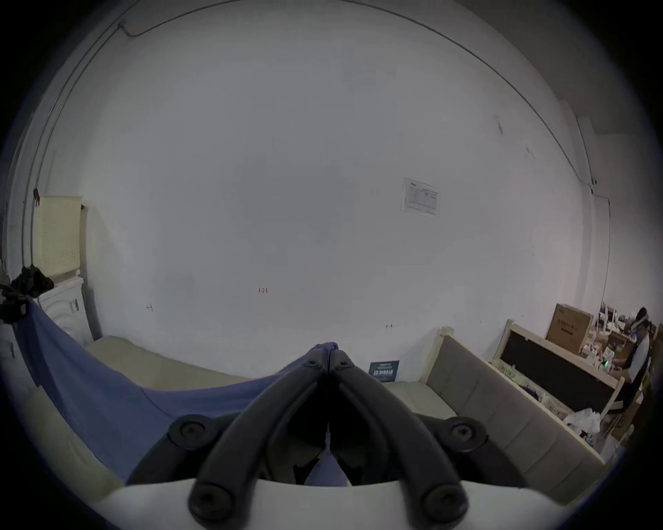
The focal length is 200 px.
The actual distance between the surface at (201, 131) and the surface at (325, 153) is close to 23.7 in.
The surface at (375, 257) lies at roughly 33.7 in from the camera.
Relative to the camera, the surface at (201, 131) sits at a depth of 25.2 in.
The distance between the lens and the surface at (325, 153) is 29.6 in.
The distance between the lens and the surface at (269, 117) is 26.9 in.
